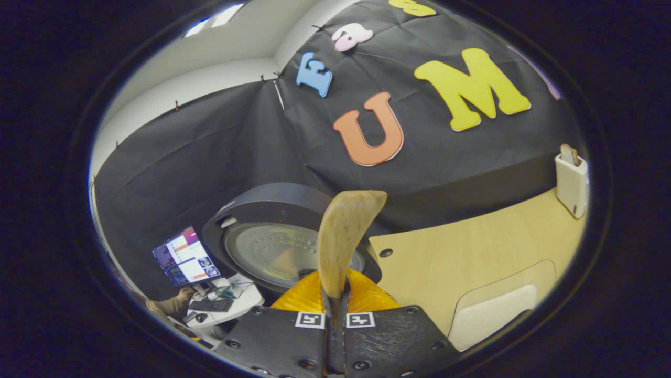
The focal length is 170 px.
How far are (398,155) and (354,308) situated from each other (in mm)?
679

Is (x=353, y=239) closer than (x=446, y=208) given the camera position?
Yes

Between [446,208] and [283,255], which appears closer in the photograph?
[283,255]

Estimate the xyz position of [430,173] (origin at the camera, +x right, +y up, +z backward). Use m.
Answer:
(0.368, 0.135, -0.578)

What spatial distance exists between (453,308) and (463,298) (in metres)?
0.04

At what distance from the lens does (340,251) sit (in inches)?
3.62

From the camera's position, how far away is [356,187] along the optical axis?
0.85 metres

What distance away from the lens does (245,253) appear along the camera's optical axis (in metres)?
0.22

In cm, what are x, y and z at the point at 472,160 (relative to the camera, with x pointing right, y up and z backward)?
(47.9, 17.1, -43.5)

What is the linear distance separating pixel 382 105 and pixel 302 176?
640 millimetres

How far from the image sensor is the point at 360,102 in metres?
0.63

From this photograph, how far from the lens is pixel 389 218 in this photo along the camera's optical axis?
81.8cm

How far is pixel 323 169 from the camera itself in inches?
36.82

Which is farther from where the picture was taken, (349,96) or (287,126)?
(287,126)

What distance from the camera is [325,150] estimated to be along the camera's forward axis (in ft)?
2.89

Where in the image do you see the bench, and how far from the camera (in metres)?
(472, 257), 0.334 metres

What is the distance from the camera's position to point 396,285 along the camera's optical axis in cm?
41.4

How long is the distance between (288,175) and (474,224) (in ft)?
3.16
